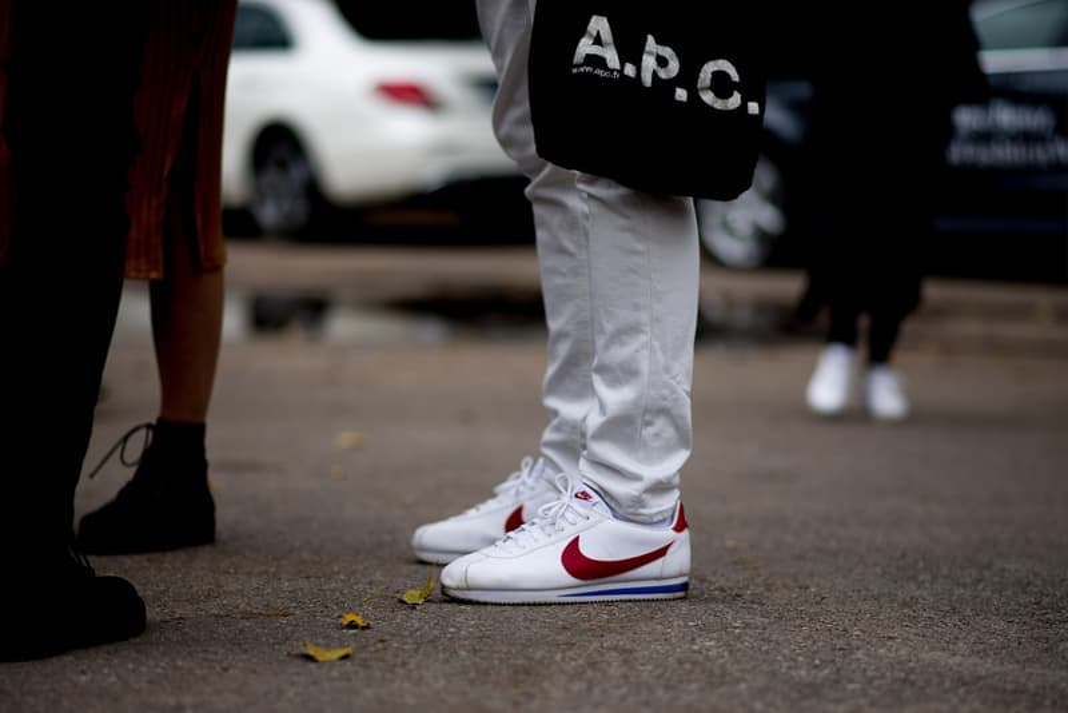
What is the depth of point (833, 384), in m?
5.453
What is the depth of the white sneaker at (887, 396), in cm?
544.9
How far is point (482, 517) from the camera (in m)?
3.002
